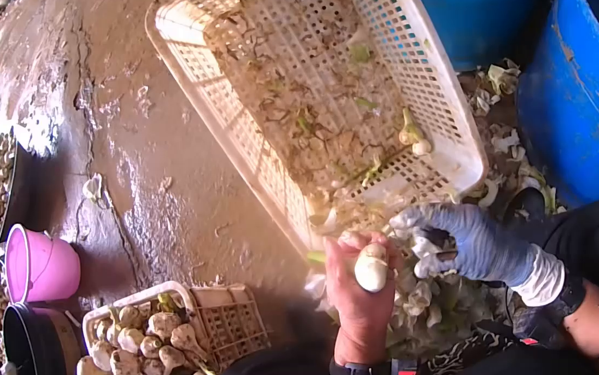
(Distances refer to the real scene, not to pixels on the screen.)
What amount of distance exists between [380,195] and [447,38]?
428 millimetres

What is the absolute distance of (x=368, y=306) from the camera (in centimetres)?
33.4

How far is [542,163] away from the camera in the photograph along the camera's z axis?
606 millimetres

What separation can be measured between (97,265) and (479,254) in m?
1.061

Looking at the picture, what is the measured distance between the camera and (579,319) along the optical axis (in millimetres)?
238

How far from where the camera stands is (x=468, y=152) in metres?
0.520

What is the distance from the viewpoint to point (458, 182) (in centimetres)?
53.0

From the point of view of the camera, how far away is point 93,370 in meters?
0.496

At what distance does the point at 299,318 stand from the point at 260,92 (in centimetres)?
51.6

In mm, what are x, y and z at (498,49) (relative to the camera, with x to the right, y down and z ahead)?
(492, -364, 688)

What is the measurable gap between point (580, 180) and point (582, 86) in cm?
21.9

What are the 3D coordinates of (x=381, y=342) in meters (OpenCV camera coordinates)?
(0.087, 0.173, 0.335)

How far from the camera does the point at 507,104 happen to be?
0.702m

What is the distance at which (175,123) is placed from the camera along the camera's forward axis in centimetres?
96.9

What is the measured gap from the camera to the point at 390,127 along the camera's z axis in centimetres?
72.8

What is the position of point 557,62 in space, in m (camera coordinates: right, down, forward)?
(0.447, -0.235, 0.432)
